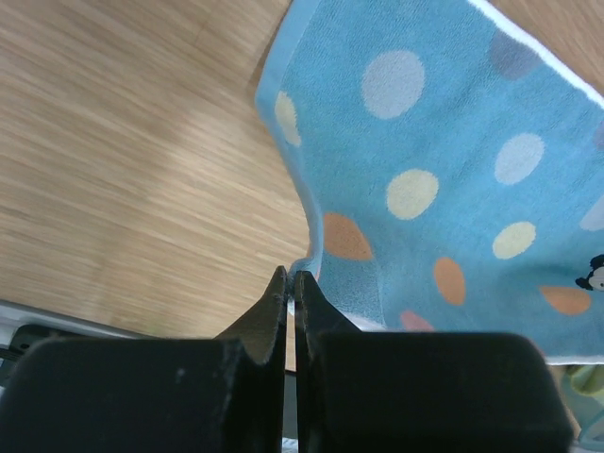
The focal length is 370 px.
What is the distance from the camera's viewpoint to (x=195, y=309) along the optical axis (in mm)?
318

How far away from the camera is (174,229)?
272mm

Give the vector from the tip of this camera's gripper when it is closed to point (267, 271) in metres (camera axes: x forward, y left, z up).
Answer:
(0.163, 0.026, -0.018)

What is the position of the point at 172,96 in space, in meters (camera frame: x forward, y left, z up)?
(0.222, 0.079, 0.079)

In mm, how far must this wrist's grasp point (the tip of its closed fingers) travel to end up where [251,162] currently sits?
128

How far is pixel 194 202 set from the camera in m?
0.264

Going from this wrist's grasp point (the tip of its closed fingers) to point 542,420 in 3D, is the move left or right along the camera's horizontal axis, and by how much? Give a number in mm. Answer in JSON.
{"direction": "right", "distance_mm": 22}

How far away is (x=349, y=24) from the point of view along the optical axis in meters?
0.220

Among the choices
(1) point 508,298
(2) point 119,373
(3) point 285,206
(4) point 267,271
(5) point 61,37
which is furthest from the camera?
(1) point 508,298

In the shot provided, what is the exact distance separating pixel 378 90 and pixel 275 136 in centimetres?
7.5

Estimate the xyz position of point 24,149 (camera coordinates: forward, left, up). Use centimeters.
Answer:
(22.0, 16.7, 4.7)

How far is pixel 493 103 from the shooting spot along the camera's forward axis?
0.881ft

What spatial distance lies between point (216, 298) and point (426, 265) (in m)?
0.186

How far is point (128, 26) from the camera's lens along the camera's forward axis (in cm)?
19.8

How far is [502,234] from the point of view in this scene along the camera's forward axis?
346 millimetres

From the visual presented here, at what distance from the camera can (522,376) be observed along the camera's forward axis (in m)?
0.031

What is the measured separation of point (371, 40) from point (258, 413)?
0.230 metres

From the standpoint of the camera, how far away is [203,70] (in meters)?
0.218

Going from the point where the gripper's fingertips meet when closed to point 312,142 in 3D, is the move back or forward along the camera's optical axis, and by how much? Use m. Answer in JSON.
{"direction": "forward", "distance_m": 0.106}

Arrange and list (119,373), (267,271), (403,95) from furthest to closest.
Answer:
(267,271) → (403,95) → (119,373)

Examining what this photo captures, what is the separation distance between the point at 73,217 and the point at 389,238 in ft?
0.774

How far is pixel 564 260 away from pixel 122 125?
42.9cm

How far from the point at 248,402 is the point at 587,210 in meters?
0.422

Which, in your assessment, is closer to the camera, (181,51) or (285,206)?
(181,51)

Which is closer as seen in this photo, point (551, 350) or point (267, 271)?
point (267, 271)

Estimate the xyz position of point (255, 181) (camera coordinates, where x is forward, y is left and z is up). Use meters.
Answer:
(0.265, 0.034, 0.033)

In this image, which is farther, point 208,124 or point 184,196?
point 184,196
